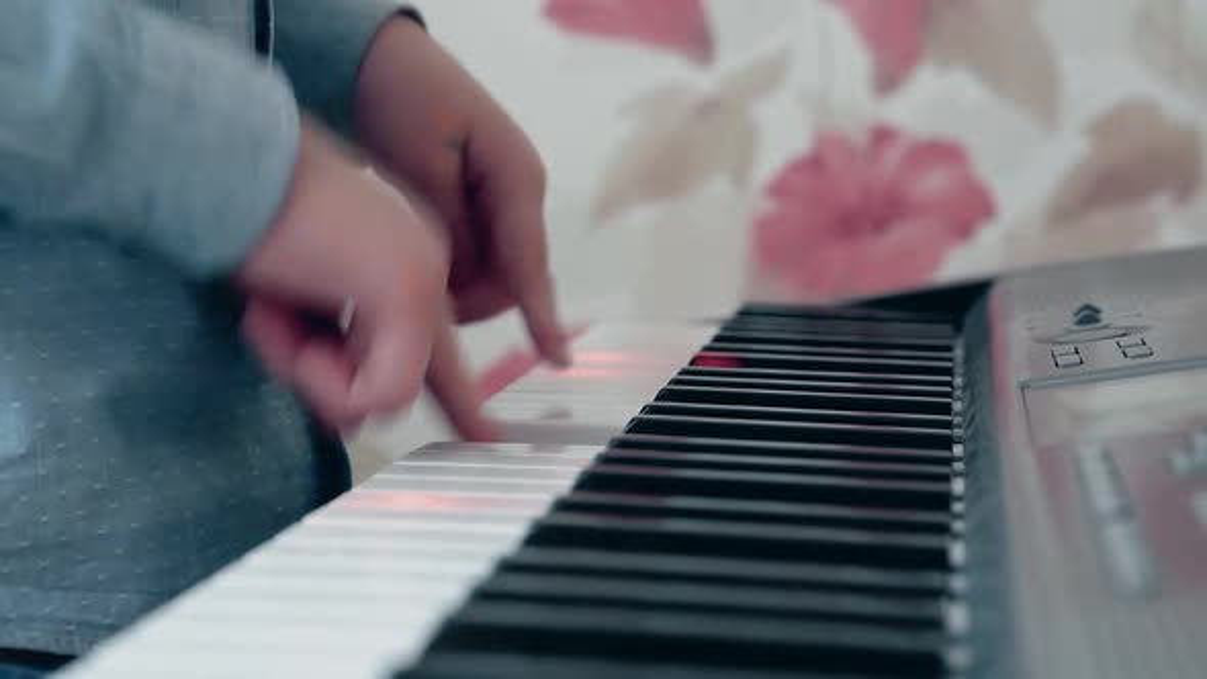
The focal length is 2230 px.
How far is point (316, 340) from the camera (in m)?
0.50
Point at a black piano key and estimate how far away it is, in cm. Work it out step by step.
Position in the image: (712, 598)
Edge pixels: (483, 585), (942, 614)
Span in the image = √((942 − 483)² + (614 − 585)²) = 460 px
Actual span ≈ 8.0 cm
Distance = focal length × actual span / span in the image = 2230 × 8.0 / 460 = 38.8 cm
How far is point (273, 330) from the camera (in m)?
0.50
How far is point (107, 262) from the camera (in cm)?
55.3
